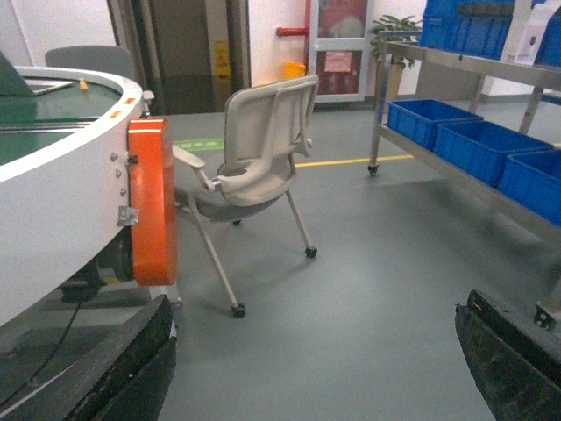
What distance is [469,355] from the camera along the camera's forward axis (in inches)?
3.90

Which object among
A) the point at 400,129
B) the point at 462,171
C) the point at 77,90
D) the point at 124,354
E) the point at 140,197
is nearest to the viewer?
the point at 124,354

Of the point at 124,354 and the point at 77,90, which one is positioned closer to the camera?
the point at 124,354

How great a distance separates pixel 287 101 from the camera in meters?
1.152

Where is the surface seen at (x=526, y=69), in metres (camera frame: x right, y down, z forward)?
(0.875, -0.559, 1.305)

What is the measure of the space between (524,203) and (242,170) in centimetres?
113.0

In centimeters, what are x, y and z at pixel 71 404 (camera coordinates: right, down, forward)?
(-3.9, 3.3, 6.3)

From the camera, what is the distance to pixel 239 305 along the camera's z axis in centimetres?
141.1

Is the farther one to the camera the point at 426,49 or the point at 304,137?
the point at 426,49

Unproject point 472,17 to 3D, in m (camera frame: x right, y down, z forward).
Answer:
(0.860, -0.961, 1.662)

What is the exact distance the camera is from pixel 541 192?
1341 millimetres

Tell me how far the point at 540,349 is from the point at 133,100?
1132 mm

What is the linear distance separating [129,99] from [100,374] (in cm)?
112.2

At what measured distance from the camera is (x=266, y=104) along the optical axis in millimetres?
1088

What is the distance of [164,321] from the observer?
0.096m

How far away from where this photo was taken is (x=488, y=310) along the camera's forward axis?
0.091 m

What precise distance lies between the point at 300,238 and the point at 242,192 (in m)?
0.699

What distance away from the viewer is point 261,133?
1149 mm

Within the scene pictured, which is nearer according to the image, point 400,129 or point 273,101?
point 273,101

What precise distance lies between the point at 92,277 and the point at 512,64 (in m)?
1.613

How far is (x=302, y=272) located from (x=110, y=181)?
3.348ft

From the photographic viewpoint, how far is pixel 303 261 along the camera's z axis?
1.721 meters

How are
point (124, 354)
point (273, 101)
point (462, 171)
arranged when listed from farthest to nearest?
point (462, 171), point (273, 101), point (124, 354)
